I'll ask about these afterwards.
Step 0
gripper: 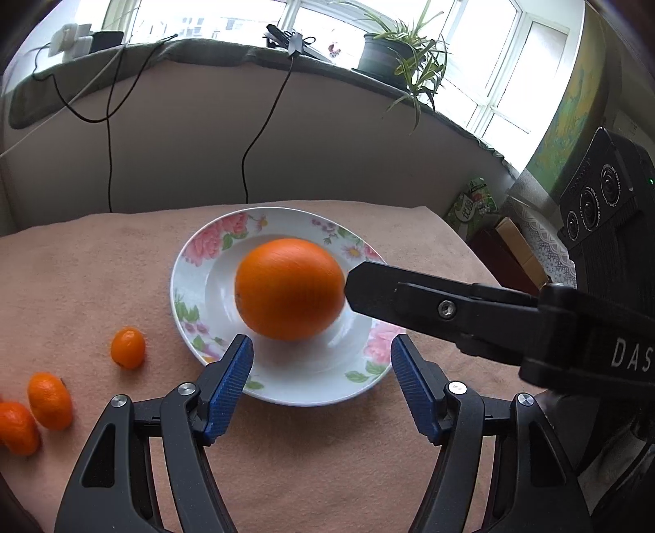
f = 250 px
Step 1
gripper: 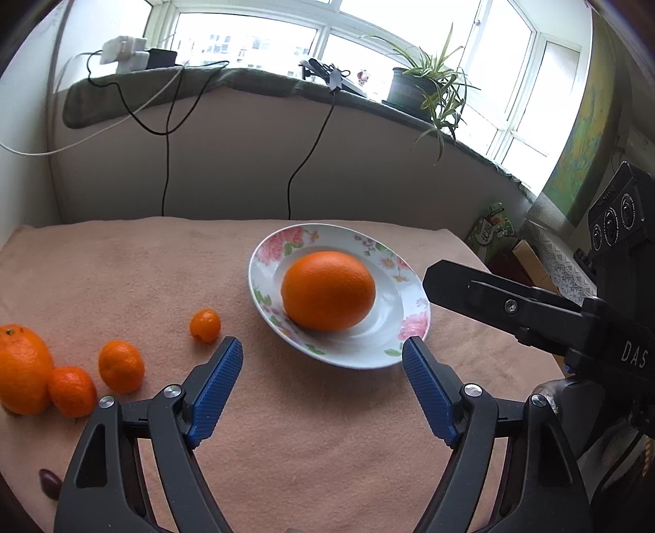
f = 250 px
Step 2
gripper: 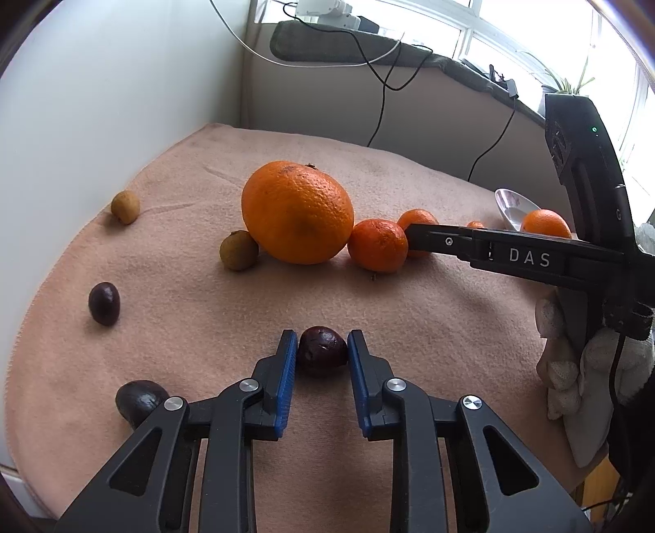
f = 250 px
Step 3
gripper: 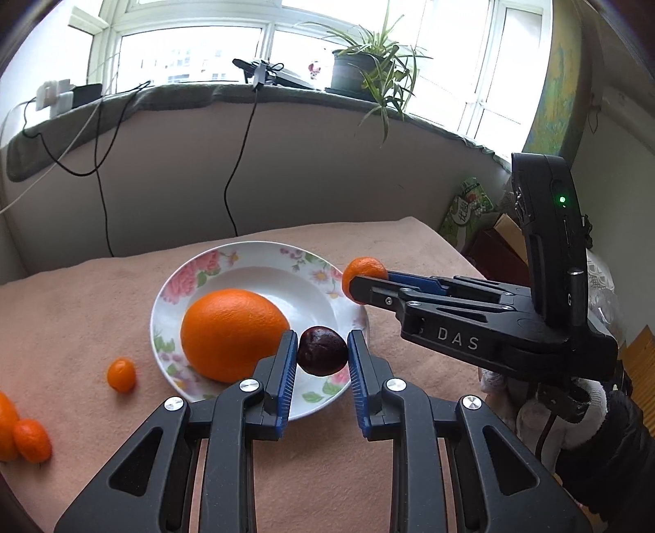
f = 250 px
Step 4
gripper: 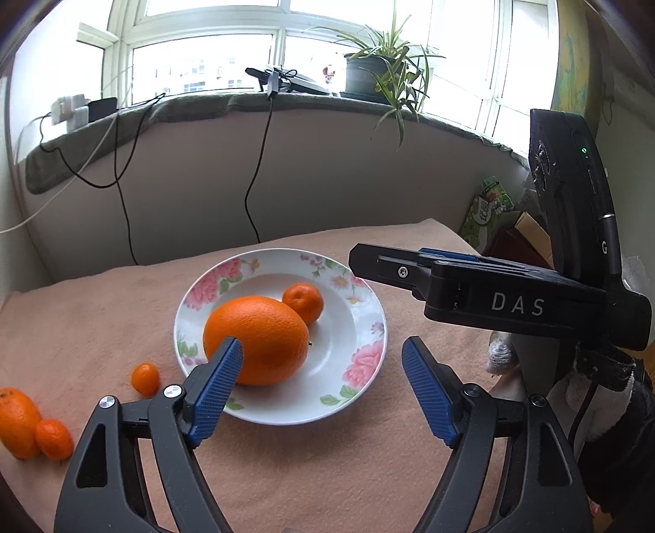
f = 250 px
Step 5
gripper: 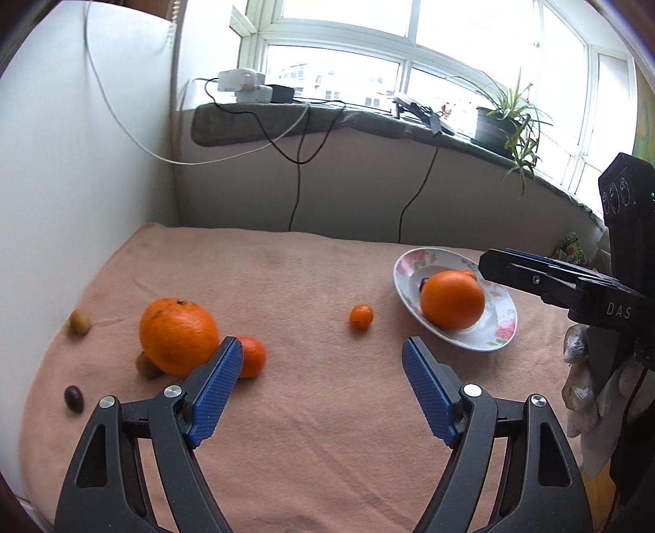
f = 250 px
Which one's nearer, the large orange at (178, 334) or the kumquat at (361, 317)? the large orange
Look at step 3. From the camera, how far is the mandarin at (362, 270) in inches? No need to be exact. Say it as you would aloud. seven inches
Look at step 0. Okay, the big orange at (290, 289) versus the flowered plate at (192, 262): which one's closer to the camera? the big orange
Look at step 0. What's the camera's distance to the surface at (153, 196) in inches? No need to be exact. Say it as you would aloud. thirteen inches
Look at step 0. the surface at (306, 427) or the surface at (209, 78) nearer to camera the surface at (306, 427)
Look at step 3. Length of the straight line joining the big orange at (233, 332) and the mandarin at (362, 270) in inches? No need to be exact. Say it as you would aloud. four inches
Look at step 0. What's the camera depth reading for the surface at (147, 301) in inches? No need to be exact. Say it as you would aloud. six inches
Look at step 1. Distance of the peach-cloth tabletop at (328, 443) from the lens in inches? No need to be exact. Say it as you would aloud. six inches
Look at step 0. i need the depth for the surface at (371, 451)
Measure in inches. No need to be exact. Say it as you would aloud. five inches
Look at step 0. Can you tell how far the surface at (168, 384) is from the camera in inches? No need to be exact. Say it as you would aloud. five inches
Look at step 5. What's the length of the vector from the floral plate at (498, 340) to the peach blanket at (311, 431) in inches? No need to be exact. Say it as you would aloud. nine inches
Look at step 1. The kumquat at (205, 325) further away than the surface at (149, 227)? nope
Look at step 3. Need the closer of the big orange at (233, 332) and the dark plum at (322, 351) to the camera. the dark plum
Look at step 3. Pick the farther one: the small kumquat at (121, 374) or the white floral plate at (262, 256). the white floral plate
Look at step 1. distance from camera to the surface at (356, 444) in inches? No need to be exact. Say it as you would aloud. six inches
